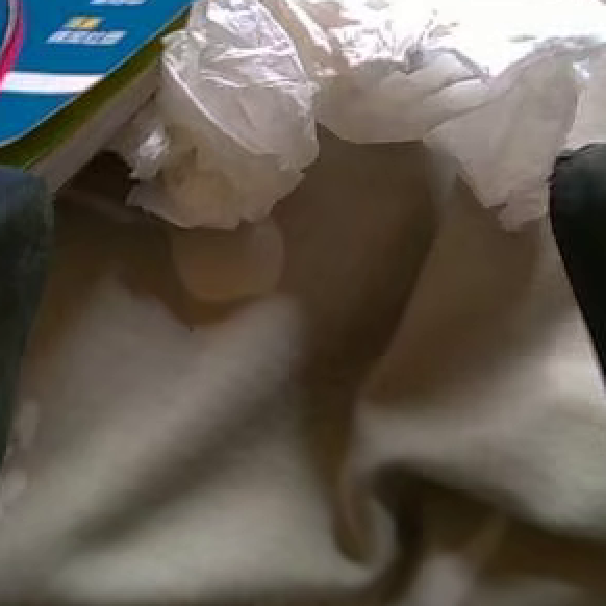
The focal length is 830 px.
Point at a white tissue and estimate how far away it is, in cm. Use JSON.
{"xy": [375, 44], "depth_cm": 13.8}
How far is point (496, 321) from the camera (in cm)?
14.0
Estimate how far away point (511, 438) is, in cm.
13.2
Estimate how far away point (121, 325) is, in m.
0.149
